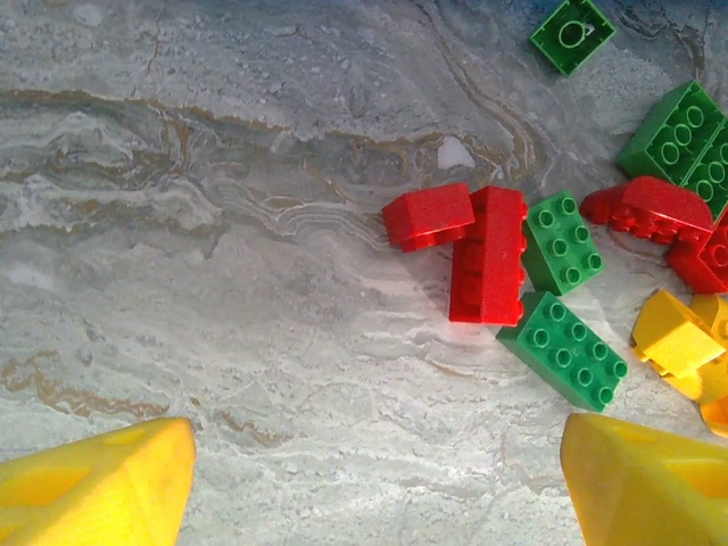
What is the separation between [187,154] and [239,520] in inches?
6.43

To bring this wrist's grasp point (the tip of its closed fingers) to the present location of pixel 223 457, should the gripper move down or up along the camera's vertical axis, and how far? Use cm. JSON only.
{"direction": "down", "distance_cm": 4.5}

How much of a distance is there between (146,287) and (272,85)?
0.11m

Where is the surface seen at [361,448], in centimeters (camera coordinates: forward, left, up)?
(21.1, 0.4, -8.3)

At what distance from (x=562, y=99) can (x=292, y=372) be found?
21.7 centimetres

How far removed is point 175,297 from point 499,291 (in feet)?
0.47

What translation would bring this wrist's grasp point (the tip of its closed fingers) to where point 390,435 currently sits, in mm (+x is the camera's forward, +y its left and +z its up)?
(122, -9, -43)

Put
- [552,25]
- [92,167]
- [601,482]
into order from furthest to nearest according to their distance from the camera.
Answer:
[552,25] > [92,167] > [601,482]

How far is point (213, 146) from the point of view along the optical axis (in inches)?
7.98

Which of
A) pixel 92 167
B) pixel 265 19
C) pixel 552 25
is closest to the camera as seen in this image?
pixel 92 167

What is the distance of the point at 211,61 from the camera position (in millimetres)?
205

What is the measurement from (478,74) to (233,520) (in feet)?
0.83

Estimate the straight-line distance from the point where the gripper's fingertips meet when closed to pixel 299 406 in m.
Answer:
0.12

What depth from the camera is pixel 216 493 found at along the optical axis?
19.1cm

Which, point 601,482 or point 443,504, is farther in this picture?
point 443,504

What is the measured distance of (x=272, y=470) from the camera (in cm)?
19.8

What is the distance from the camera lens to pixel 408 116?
0.23 m

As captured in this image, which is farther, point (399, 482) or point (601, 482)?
point (399, 482)

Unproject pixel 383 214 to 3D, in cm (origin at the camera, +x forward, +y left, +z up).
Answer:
(22.1, -0.7, 2.9)

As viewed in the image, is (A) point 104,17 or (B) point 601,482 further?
(A) point 104,17

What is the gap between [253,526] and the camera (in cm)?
19.4

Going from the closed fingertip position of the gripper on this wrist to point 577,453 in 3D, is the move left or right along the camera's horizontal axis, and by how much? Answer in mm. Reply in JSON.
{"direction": "right", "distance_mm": 39}

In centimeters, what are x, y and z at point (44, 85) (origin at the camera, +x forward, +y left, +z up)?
(18.5, 13.6, 7.9)

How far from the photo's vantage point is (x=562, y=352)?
0.22 metres

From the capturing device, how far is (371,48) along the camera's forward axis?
0.750 feet

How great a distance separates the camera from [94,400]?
0.595 ft

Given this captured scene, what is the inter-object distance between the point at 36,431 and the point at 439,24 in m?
0.27
